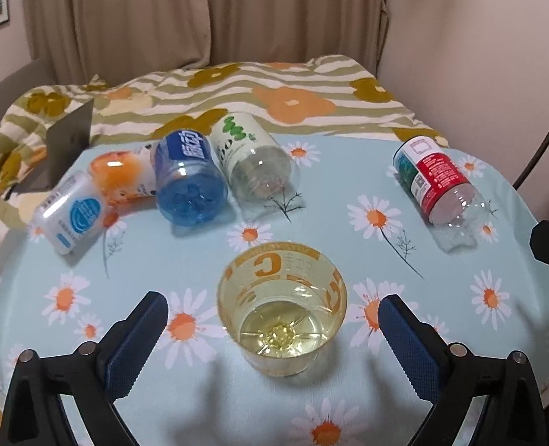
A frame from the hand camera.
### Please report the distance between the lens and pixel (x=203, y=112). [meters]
0.75 m.

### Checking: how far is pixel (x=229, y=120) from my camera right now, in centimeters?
26 cm.

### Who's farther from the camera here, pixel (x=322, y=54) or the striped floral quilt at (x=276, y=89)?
Pixel (x=322, y=54).

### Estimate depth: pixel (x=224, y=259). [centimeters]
21 cm.

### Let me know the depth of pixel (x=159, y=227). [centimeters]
24 cm.

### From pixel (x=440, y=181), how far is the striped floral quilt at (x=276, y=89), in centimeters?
82 cm.

